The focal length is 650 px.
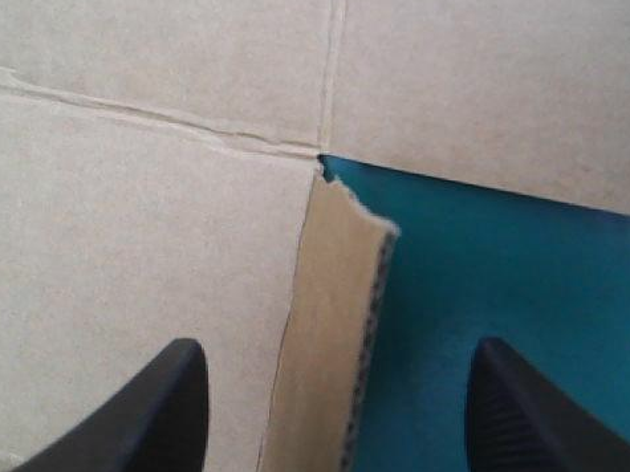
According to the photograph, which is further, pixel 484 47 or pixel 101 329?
pixel 101 329

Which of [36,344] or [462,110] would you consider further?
[36,344]

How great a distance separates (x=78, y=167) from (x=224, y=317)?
0.059 metres

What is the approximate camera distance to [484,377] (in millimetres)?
109

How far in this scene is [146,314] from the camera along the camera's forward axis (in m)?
0.190

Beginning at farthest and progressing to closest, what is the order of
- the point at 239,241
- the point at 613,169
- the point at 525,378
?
the point at 239,241
the point at 613,169
the point at 525,378

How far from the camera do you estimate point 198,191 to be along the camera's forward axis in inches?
6.94

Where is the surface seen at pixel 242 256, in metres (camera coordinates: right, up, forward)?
(-0.020, -0.005, 0.176)

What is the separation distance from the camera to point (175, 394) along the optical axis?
10.1cm

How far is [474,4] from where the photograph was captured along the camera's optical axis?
144 mm

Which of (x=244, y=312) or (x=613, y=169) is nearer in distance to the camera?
(x=613, y=169)

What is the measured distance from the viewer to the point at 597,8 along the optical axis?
0.447ft

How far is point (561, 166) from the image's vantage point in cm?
14.5

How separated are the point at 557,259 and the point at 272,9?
90 millimetres

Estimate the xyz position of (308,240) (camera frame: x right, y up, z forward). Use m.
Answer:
(-0.002, -0.001, 0.166)

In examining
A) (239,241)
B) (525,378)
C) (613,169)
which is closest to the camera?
(525,378)

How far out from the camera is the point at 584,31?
13.8cm

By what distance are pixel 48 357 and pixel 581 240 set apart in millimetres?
157

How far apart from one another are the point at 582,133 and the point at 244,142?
0.267 ft

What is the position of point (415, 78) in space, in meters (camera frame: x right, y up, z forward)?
(0.023, 0.037, 0.151)

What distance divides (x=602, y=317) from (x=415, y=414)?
0.052 m

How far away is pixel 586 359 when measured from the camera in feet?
0.503

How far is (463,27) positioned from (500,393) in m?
0.084
